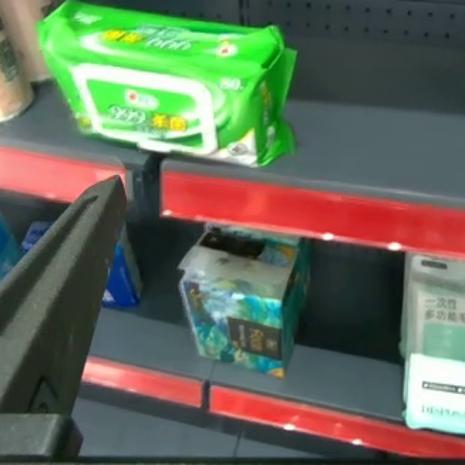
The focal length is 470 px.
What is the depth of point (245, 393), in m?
0.668
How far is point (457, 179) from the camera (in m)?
0.388
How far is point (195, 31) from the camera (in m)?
0.369
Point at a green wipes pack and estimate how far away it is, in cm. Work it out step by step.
Position in the image: (167, 81)
Edge pixels: (49, 68), (284, 99)
Size in pixels = √((284 - 49)² + (99 - 68)²) = 237 px
Actual size ≈ 19.1 cm
Distance = focal length · actual size / size in pixels = 470 · 19.1 / 237 = 37.9 cm
